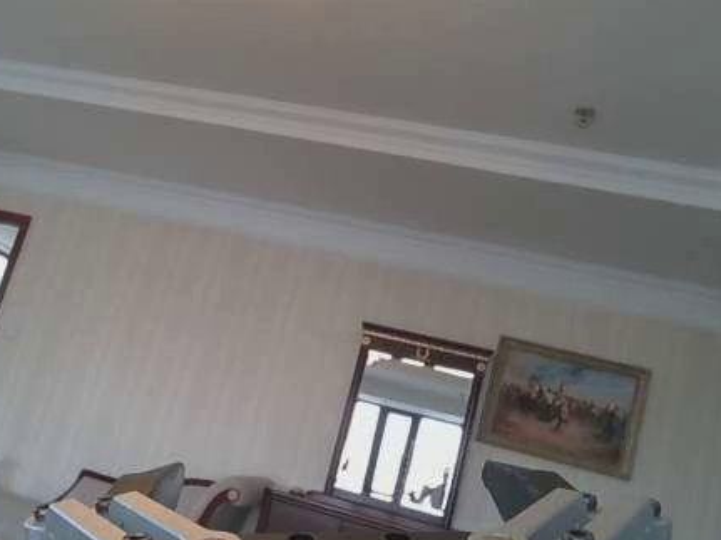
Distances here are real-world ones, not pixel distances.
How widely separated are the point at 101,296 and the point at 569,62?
2.870 meters

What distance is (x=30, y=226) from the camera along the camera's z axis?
4.051 metres

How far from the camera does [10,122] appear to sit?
11.946 feet

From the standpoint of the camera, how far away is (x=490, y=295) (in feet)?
12.152

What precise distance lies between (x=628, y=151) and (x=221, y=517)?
2.344m

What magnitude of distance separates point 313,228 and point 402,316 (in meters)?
0.738

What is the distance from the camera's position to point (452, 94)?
2715 mm

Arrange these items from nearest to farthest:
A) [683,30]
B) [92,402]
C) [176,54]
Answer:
1. [683,30]
2. [176,54]
3. [92,402]

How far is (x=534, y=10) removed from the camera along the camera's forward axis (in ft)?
7.184

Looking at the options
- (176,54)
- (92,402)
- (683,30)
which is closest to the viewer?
(683,30)

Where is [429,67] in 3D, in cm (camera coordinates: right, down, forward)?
(25.2, -75.6, 258.0)

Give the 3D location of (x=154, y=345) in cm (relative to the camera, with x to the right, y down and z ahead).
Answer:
(-121.3, 44.2, 378.8)

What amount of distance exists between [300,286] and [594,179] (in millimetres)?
1678

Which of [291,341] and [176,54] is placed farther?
[291,341]

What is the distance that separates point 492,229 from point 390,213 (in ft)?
1.772

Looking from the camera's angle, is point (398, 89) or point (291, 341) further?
point (291, 341)

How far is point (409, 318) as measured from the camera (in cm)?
370.7

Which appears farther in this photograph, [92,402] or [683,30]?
[92,402]

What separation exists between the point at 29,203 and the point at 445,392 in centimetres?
284.3

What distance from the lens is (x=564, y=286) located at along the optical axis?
12.065 ft

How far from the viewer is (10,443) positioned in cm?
365.0

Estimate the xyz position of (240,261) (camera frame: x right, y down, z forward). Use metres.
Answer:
(-0.715, -0.048, 3.882)

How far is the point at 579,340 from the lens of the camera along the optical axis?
3595mm
